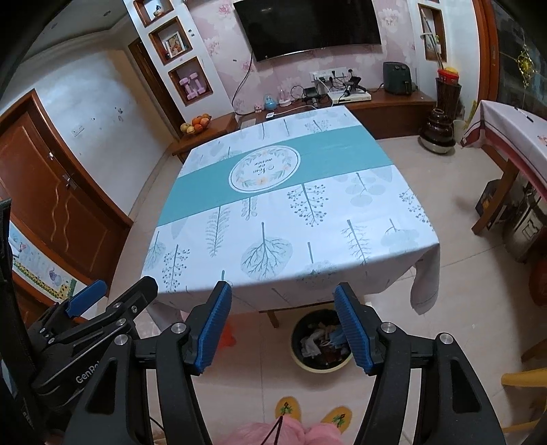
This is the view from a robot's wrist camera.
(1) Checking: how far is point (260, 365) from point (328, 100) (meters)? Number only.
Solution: 1.989
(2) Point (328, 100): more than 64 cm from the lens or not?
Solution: yes
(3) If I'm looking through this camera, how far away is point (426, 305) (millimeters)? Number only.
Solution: 429
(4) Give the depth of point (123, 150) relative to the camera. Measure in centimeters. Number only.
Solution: 208.2
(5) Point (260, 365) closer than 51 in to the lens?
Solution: yes
